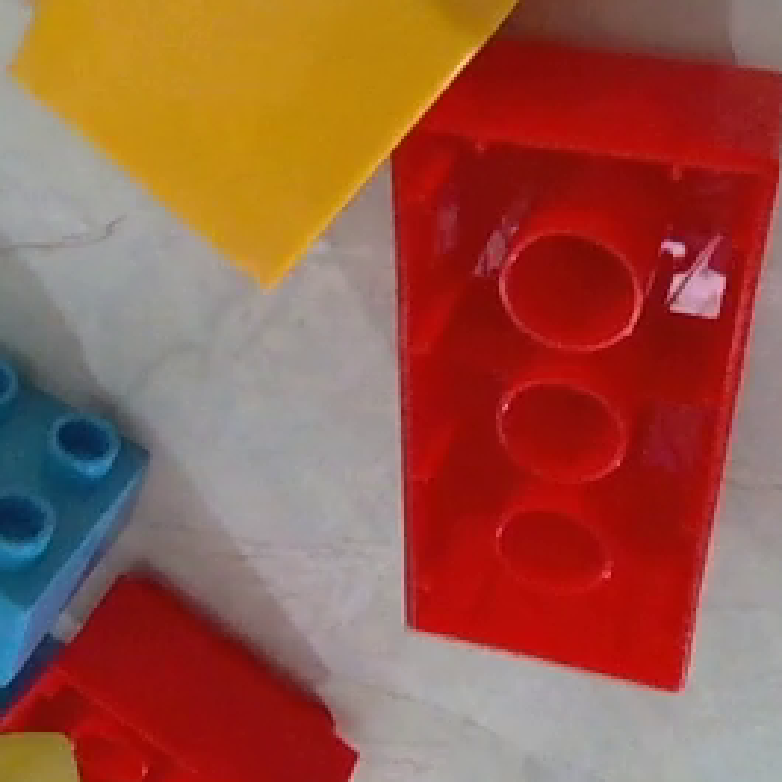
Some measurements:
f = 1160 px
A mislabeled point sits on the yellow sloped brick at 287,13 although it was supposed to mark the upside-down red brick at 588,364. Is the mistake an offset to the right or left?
Left
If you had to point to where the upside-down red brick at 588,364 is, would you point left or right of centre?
Right
